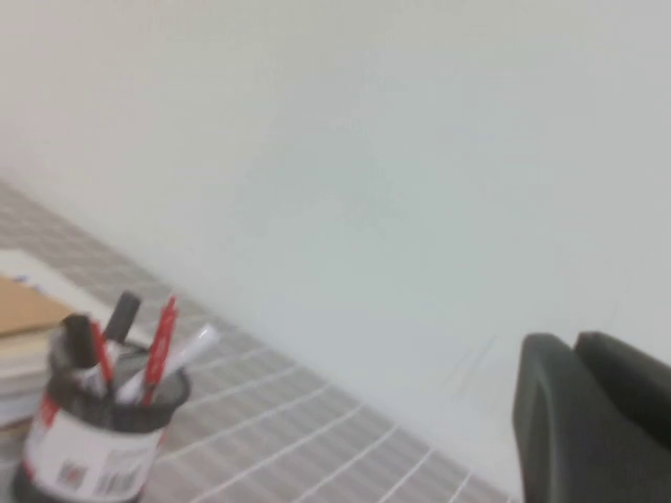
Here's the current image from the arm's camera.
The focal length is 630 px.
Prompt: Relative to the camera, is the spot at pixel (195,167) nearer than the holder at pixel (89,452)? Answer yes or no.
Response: no

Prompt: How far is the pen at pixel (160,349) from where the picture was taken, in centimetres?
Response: about 40.8 cm

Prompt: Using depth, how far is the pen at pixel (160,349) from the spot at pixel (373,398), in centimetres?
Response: about 36.4 cm

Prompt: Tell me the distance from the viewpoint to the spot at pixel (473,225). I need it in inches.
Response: about 25.9 in

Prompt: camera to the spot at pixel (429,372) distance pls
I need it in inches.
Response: about 27.1 in

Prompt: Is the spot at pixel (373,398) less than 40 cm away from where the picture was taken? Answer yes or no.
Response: no

